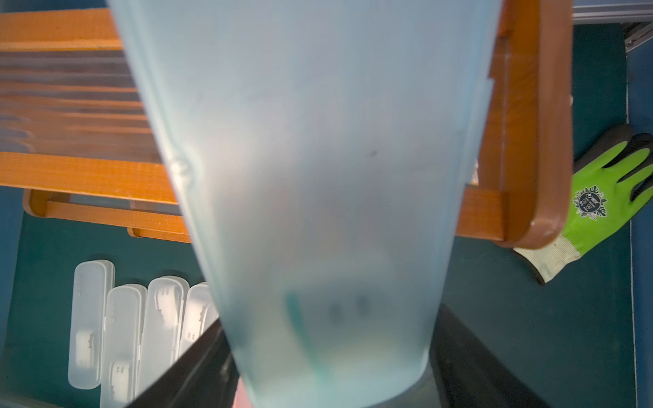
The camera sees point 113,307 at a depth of 45 cm.
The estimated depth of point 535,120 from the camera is 9 cm.
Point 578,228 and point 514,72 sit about 37 cm from each other.
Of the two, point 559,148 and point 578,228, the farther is point 578,228.
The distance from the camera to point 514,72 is 10 cm.
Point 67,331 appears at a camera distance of 47 cm.
